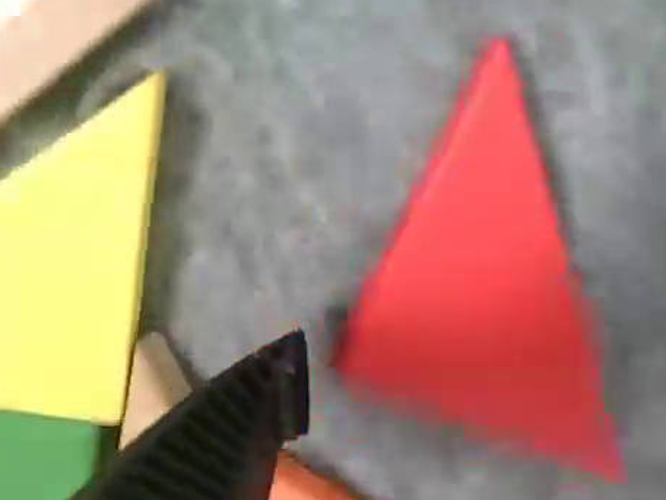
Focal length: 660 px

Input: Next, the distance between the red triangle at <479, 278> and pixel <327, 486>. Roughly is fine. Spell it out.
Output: Six centimetres.
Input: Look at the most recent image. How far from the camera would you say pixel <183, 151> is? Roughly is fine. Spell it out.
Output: Twelve centimetres.
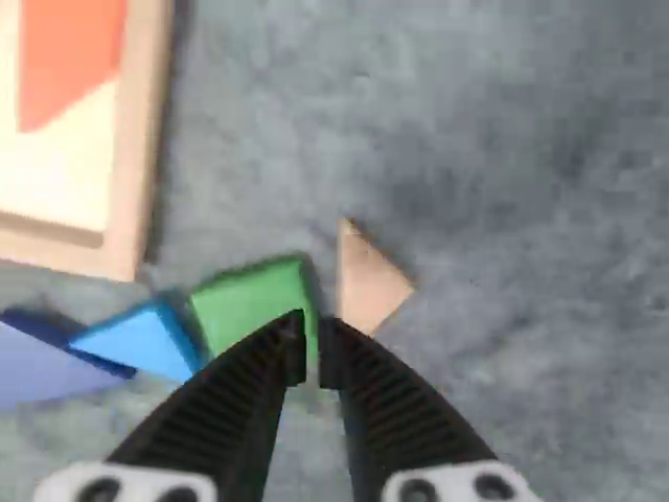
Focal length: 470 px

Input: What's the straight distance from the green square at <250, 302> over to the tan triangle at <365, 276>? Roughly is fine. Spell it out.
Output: Four centimetres.
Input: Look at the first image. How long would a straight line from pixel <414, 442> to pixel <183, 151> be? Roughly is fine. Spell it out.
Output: Eight centimetres.
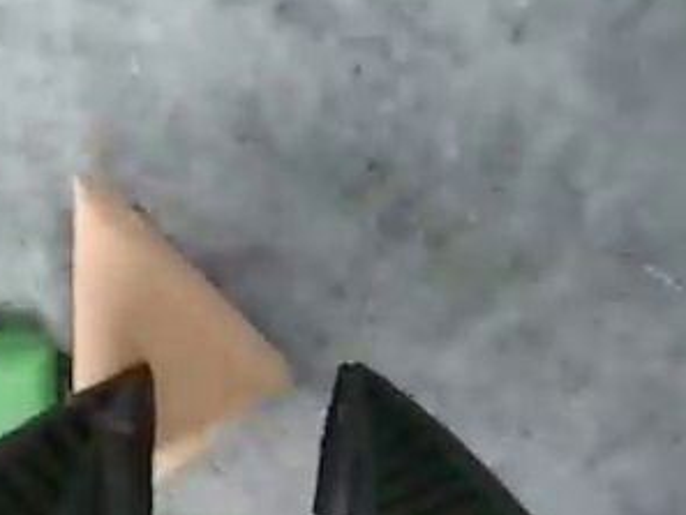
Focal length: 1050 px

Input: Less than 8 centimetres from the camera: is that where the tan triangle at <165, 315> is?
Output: No.
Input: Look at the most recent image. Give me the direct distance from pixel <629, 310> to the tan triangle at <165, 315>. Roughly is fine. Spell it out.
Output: Five centimetres.
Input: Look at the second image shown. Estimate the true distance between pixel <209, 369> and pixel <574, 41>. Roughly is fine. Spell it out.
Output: Thirteen centimetres.
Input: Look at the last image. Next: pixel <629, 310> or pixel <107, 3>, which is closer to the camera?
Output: Pixel <107, 3>.
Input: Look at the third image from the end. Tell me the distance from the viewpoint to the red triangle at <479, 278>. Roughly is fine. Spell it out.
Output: Twelve centimetres.
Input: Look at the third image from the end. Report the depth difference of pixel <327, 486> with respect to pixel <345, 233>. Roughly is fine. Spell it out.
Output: Two centimetres.
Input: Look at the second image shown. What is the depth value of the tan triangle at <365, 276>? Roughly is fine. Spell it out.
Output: Fifteen centimetres.
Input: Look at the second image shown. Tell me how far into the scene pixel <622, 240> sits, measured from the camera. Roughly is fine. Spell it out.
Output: Fifteen centimetres.
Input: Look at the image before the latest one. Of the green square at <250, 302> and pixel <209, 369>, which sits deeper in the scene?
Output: The green square at <250, 302>.
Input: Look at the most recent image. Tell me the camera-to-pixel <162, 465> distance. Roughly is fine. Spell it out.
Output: Twelve centimetres.
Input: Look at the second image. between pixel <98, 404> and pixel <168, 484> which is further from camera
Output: Pixel <98, 404>.
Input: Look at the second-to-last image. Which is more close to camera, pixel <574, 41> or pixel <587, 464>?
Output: Pixel <574, 41>.
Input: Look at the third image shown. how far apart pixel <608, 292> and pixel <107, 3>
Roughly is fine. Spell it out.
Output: Seven centimetres.
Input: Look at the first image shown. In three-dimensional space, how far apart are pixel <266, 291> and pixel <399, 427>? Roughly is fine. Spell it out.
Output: Four centimetres.
